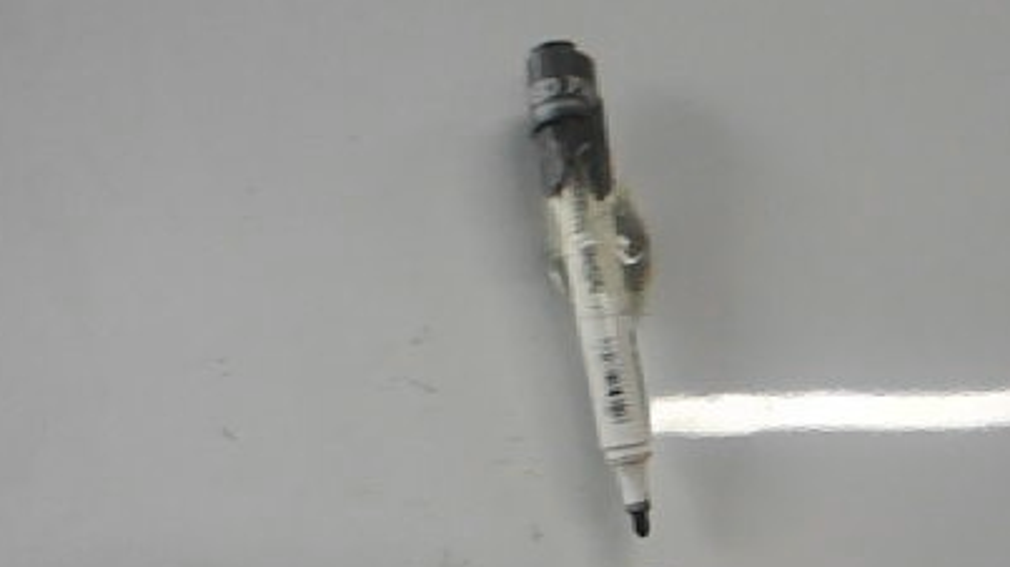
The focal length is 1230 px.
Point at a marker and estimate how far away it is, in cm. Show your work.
Position in the image: (592, 227)
Endpoints: (563, 42), (645, 532)
Span in pixels = sqrt((645 - 563)^2 + (532 - 42)^2) = 497 px
Real span: about 13.4 cm
Depth = focal length * real span / span in pixels = 1230 * 13.4 / 497 = 33.2 cm
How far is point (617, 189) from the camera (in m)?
0.342
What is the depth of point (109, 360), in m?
0.350
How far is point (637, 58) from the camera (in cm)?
35.5
